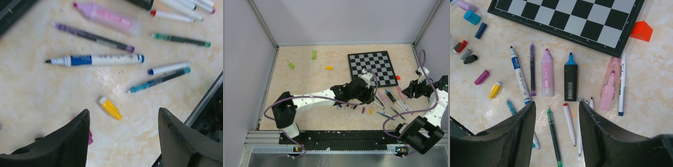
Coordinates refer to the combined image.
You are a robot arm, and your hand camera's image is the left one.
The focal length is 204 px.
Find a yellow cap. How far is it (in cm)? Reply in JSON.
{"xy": [110, 107], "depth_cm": 28.6}
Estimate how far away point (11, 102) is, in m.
0.25
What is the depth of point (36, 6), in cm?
26.1
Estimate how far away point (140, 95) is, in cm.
31.7
